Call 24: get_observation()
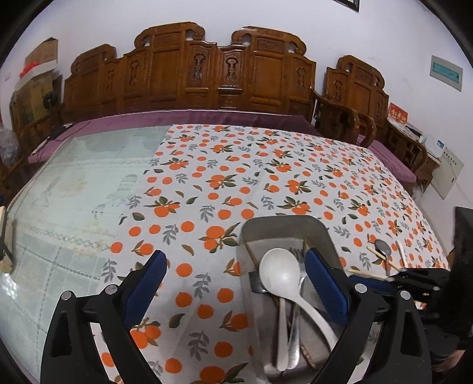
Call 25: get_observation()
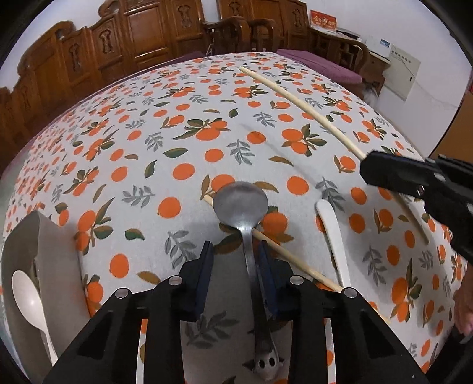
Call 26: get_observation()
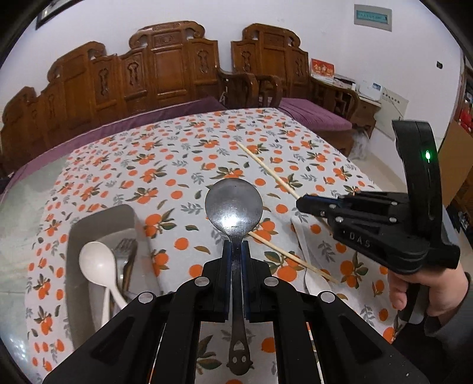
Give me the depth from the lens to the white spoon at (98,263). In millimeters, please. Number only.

181

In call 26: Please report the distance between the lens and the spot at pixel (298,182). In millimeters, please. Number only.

353

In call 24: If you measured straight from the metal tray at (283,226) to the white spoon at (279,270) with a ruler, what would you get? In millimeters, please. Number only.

70

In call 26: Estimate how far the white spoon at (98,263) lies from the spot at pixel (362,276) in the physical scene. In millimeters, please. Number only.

380

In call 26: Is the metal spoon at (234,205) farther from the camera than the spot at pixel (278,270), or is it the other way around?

spot at pixel (278,270)

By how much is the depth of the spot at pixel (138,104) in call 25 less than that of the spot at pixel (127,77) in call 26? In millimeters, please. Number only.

575

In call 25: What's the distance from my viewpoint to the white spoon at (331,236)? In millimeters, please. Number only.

129

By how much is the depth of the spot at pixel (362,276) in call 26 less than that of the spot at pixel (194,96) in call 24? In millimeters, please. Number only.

839

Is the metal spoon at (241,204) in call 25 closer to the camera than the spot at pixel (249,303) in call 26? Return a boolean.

false

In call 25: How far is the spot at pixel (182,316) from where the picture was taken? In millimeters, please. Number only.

64

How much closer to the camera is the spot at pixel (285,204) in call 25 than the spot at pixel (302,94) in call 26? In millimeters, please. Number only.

1156

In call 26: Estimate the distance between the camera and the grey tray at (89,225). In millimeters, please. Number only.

210

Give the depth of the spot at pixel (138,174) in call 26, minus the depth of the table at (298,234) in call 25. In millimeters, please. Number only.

221

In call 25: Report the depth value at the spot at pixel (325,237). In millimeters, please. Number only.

133

